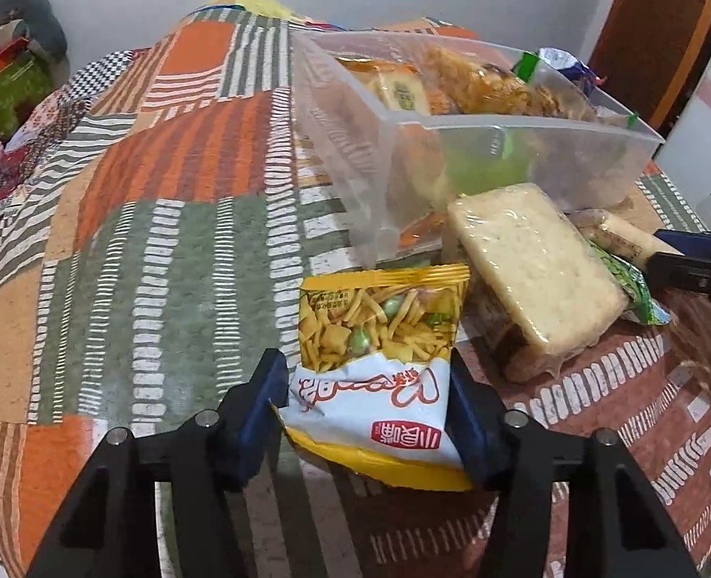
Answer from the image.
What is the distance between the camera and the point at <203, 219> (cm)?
16.7 centimetres.
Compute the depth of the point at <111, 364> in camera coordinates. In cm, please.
Close to 11.5 centimetres.
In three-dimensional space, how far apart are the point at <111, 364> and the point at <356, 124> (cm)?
Roughly 14.8 centimetres.
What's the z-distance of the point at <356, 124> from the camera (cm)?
11.1 centimetres.
